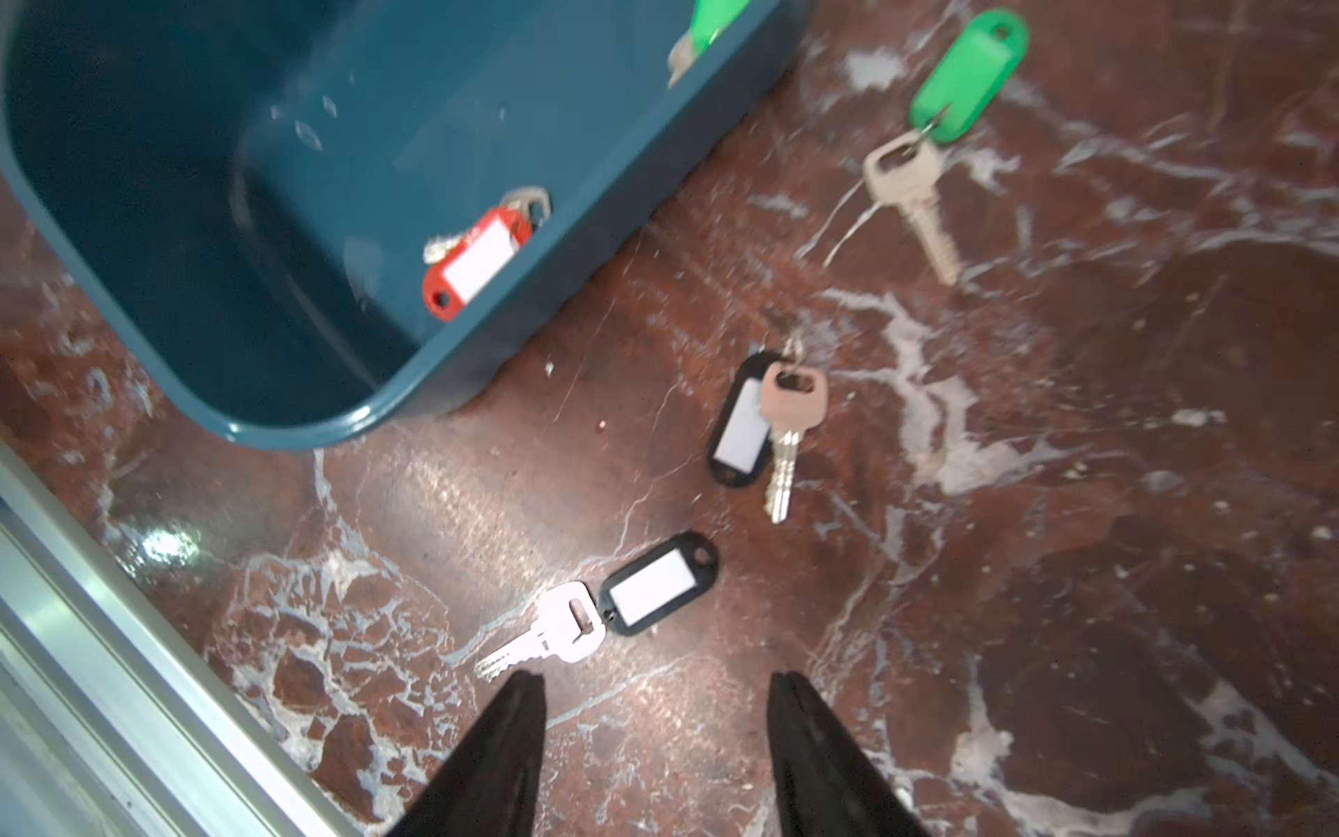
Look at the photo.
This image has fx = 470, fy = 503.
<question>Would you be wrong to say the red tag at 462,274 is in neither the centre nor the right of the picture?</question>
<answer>no</answer>
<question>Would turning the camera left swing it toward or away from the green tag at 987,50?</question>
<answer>away from</answer>
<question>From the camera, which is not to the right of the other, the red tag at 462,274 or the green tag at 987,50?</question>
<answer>the red tag</answer>
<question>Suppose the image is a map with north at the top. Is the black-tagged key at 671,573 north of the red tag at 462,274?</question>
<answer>no</answer>
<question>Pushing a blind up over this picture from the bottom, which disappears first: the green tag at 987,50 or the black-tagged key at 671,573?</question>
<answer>the black-tagged key</answer>
